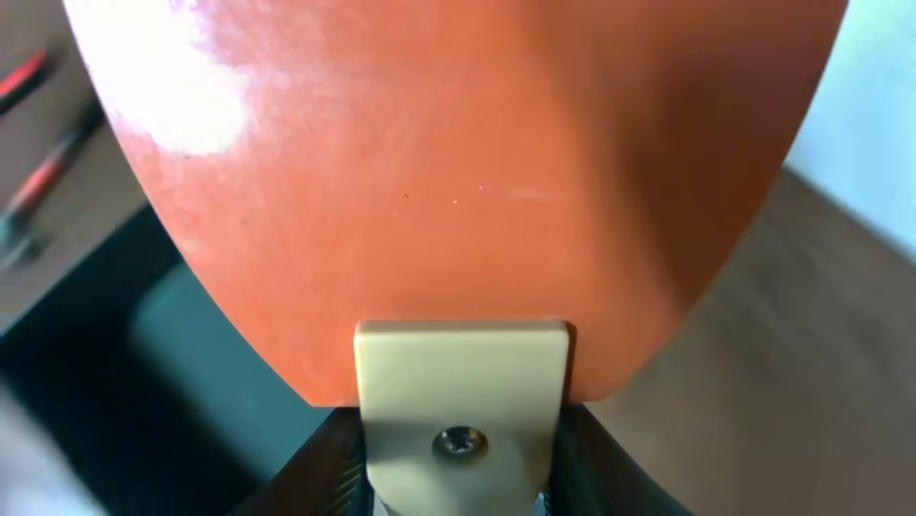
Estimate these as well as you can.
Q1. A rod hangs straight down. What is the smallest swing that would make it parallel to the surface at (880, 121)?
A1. 1°

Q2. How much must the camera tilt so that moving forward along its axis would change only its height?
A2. 12°

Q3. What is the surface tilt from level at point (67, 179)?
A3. 0°

